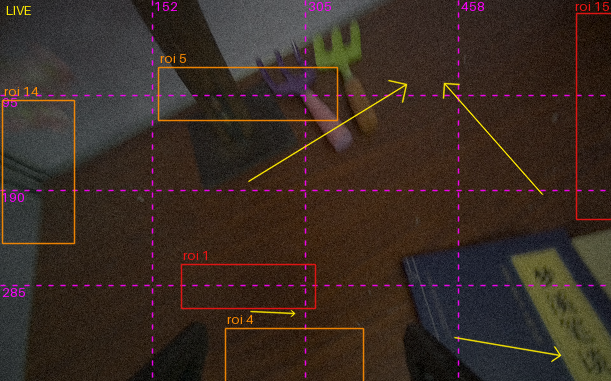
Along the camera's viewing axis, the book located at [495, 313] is 18.4cm out.
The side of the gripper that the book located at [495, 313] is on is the right.
